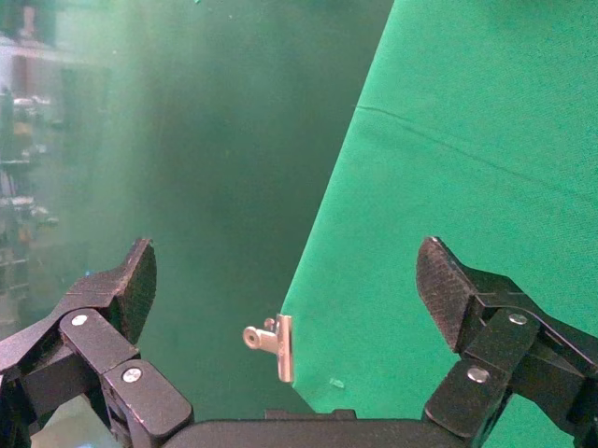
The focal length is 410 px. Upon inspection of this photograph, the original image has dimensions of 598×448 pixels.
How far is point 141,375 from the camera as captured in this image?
3.24 inches

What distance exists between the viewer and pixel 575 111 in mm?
245

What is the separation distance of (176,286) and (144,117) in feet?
0.791

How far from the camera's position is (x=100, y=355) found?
0.289 ft

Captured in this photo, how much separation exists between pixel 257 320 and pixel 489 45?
13.52 inches

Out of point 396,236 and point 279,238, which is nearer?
point 396,236

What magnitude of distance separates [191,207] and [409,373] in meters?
0.317

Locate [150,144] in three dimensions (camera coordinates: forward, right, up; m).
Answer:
(0.540, -0.203, 0.109)

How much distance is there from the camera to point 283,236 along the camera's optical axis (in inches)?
16.21

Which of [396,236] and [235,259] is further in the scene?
[235,259]

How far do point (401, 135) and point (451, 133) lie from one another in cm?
3.6

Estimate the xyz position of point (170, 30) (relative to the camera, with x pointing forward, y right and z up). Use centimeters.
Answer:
(46.7, -15.2, 22.9)

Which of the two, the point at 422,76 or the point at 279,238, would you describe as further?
the point at 279,238

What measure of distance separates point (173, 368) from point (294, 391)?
27.6cm

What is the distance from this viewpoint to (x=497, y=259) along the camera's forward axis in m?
0.284

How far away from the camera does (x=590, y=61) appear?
0.237m

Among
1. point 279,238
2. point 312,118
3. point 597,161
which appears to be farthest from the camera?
point 279,238

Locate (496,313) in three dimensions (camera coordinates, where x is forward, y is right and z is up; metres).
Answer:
(0.110, 0.051, -0.023)

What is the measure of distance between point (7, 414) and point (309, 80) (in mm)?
330

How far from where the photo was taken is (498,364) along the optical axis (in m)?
0.091

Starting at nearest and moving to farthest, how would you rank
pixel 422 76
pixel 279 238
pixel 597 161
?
pixel 597 161, pixel 422 76, pixel 279 238

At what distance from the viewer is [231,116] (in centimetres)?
42.7

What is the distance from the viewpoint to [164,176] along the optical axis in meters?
0.532
